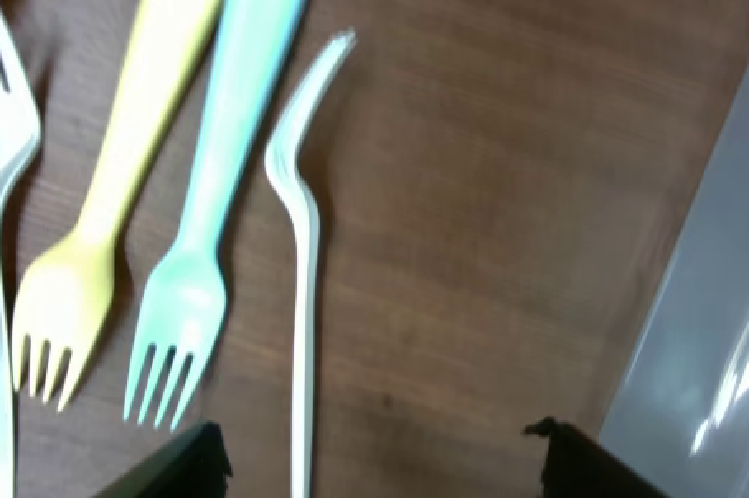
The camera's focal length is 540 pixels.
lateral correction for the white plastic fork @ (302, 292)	left
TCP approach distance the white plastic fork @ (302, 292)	8.4 centimetres
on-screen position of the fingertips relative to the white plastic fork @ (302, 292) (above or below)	below
